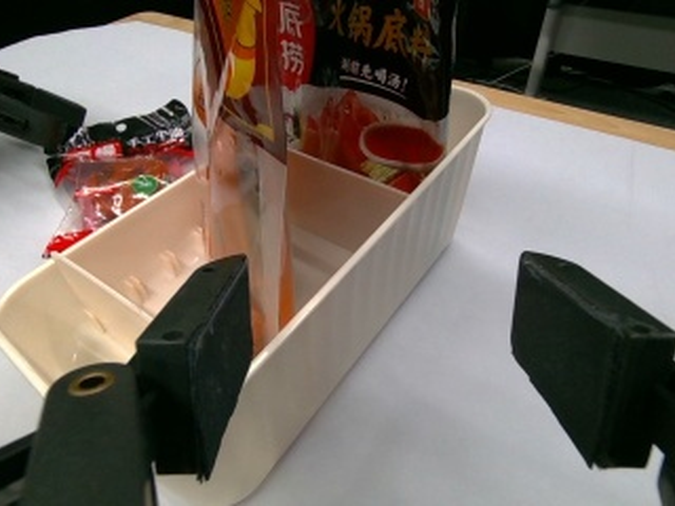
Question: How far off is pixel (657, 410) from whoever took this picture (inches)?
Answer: around 2.6 in

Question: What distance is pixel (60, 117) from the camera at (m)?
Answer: around 0.363 m

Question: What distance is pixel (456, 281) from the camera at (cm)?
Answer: around 27.4 cm

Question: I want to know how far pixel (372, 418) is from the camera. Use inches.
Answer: around 8.5 in

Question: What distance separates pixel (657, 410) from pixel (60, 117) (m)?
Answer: around 0.419 m

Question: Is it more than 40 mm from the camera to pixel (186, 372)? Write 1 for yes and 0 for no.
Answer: 1

